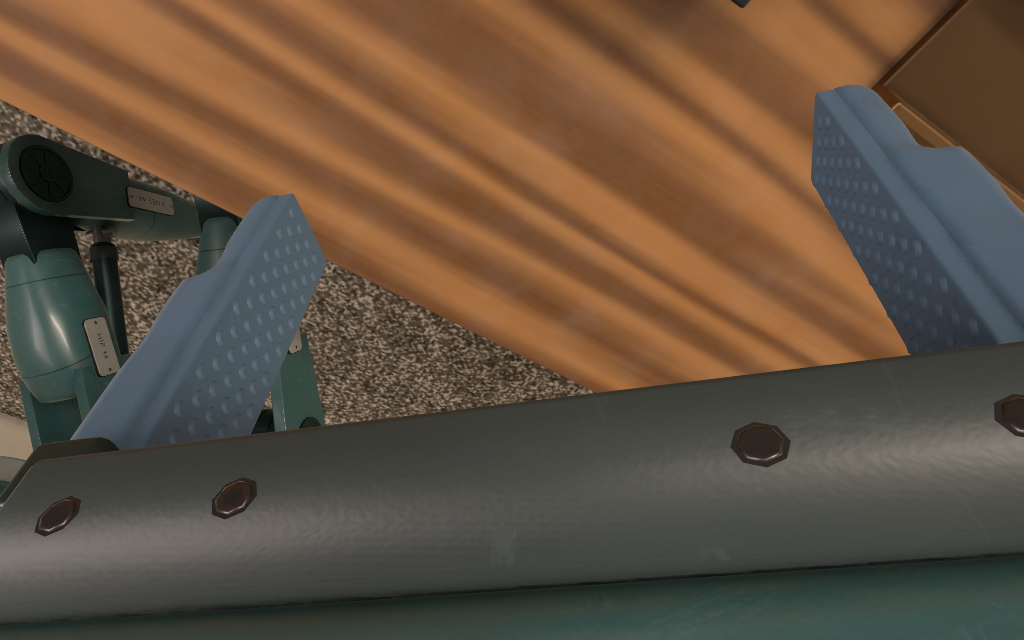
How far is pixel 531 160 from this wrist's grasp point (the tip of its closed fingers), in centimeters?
26.7

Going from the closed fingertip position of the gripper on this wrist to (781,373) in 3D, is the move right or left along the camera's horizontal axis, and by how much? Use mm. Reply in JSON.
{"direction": "right", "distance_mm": 18}

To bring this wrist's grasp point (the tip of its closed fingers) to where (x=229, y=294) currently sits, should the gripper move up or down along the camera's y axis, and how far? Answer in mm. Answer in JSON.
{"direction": "down", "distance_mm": 25}

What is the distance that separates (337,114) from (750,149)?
24.1 cm

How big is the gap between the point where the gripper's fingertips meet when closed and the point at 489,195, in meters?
0.28

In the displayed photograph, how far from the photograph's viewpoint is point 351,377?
5.443 ft

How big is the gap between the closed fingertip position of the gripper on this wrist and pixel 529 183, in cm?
27.4

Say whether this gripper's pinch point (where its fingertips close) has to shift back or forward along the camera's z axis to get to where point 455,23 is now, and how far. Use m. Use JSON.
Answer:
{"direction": "forward", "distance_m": 0.210}

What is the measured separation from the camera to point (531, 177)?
415 millimetres

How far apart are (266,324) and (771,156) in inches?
13.60

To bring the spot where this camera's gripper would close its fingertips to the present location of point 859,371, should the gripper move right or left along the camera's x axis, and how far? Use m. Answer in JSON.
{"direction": "right", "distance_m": 0.025}

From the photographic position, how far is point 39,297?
854 millimetres

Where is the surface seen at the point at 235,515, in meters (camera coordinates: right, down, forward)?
(-0.027, 0.019, 0.066)

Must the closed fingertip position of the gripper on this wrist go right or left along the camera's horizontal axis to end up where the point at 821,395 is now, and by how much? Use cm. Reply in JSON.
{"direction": "right", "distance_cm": 2.1}

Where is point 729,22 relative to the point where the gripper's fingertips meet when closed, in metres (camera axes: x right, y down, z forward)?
(0.105, -0.124, 0.202)

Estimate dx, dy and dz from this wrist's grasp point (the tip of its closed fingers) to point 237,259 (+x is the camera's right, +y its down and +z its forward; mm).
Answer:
(-61, 17, -15)

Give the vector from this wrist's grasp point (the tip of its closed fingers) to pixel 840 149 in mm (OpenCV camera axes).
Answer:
(51, -1, -29)

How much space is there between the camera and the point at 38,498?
0.245ft

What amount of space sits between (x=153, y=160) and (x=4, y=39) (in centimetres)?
9.3

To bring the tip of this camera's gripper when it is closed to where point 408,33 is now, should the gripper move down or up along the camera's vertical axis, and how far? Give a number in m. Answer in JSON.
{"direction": "up", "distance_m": 0.124}
